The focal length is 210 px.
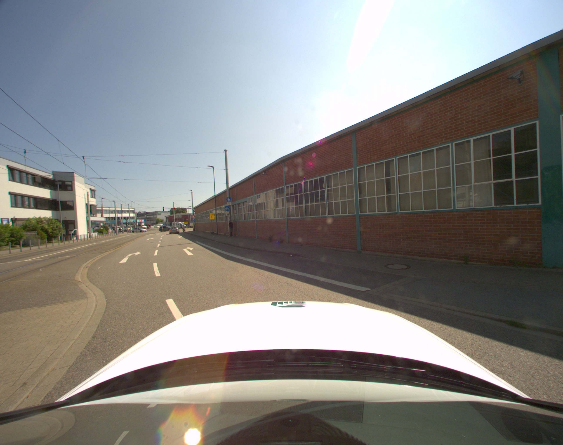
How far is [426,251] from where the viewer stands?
6.98 metres

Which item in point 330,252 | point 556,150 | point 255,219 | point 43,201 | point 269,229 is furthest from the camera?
point 43,201

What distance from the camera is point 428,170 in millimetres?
7029

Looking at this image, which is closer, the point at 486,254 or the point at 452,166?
the point at 486,254

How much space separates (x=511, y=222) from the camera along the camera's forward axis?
5.41 meters

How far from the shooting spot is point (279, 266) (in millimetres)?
7419

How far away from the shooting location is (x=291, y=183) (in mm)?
12490

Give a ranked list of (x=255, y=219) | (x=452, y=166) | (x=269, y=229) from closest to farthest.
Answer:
(x=452, y=166) → (x=269, y=229) → (x=255, y=219)

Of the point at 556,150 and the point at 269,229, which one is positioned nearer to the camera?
the point at 556,150

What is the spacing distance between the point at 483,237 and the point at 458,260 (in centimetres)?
89

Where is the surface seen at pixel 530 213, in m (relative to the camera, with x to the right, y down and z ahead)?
(5.98, -0.18, 5.16)

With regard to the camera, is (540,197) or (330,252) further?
(330,252)

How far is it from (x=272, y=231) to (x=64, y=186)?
44.7 meters

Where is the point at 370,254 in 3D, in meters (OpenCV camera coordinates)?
(3.42, 1.34, 8.48)

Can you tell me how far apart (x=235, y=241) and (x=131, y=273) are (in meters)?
9.80

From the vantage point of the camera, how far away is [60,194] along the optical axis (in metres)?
36.9

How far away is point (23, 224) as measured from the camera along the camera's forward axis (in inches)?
1143

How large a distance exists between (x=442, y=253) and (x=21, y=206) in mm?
51271

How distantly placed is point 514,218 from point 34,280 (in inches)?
561

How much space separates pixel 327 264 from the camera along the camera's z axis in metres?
7.55

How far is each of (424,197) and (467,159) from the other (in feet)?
5.01

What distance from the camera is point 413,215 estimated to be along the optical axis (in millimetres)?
7259

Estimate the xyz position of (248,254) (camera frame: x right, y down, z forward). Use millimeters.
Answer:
(-1865, 1682, 10653)
